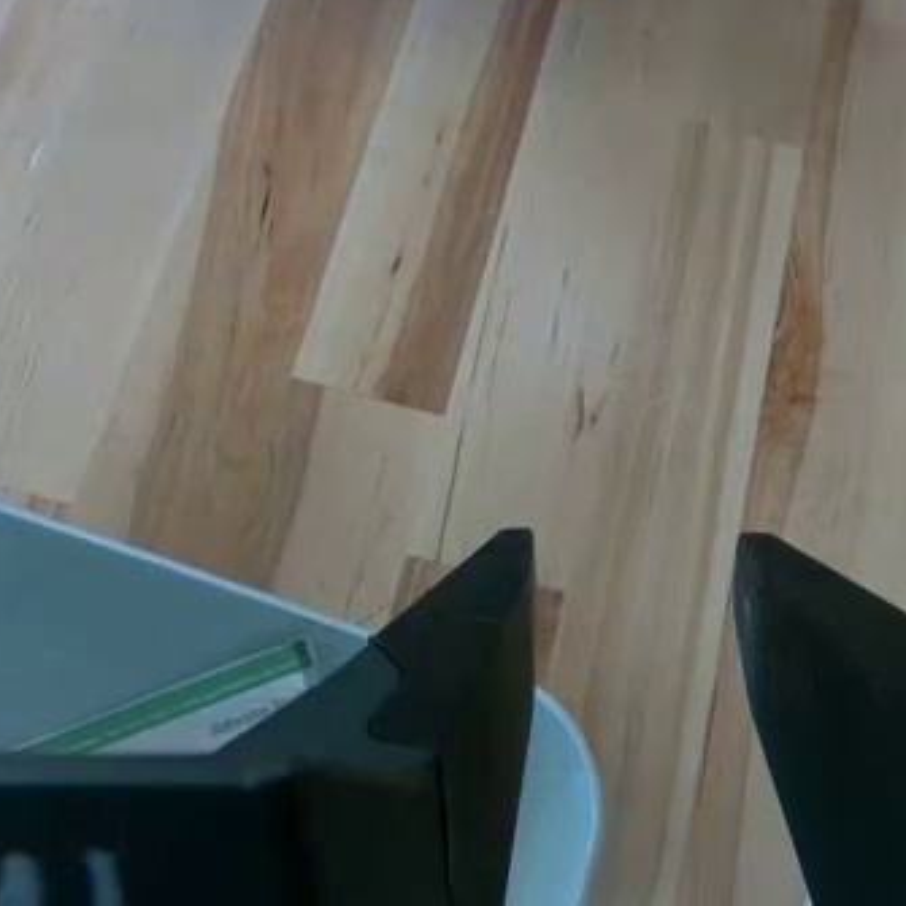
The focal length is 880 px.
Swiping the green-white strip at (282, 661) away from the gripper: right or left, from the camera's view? Left.
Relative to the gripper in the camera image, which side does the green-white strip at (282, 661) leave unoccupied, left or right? Right.
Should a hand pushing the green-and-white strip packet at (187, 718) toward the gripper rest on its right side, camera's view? No.
